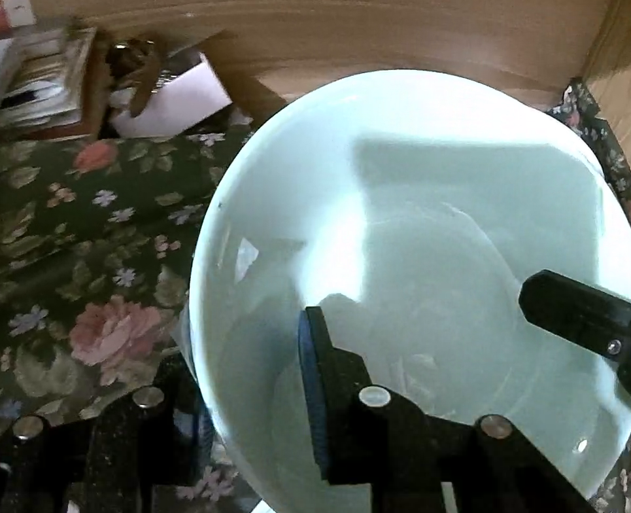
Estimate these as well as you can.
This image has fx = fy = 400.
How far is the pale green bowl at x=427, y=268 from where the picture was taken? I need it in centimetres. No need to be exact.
Its depth is about 15 centimetres.
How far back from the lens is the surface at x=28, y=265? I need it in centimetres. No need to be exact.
About 21 centimetres from the camera.
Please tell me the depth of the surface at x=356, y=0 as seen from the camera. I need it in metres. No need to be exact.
Estimated at 0.26 metres.
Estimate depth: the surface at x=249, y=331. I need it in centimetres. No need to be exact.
It's roughly 11 centimetres from the lens.
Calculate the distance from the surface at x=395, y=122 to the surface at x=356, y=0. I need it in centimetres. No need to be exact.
Estimated: 20 centimetres.
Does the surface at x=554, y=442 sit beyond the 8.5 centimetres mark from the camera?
Yes.
